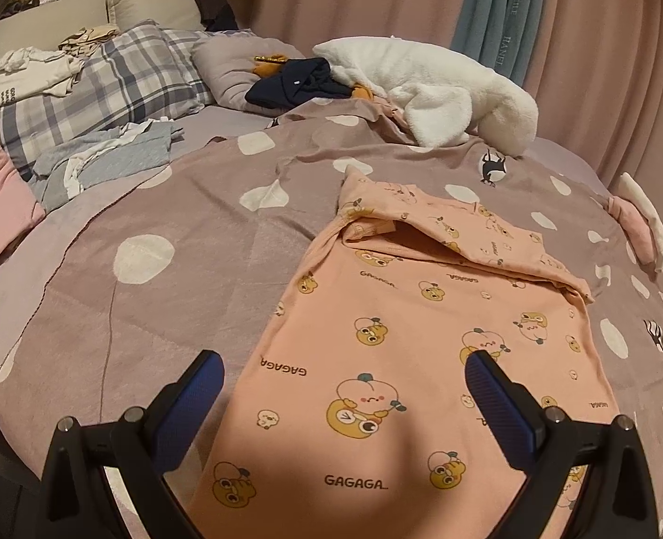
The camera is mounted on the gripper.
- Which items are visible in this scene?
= Garments, pillows, bedding, curtains, a white plush item and gripper jaws.
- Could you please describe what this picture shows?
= The picture shows a gripper above a bed on which a partly folded garment with cartoon prints lies, with pillows, other clothing and a white plush item farther back.
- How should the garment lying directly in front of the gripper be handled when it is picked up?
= It should be grasped gently by the fabric at an edge and lifted slowly so that the fold is not disturbed.
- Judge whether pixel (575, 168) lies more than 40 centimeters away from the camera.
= yep
